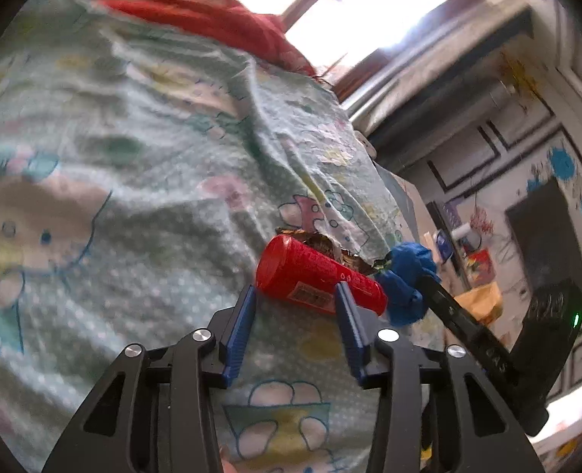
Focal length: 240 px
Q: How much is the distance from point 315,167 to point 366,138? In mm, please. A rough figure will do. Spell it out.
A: one thousand nine hundred eighty-four millimetres
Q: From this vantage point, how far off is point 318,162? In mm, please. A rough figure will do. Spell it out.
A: two hundred fifty-nine millimetres
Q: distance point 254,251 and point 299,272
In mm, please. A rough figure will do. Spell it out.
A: forty millimetres
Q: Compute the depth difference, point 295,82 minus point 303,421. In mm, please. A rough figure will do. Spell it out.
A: two hundred thirty millimetres
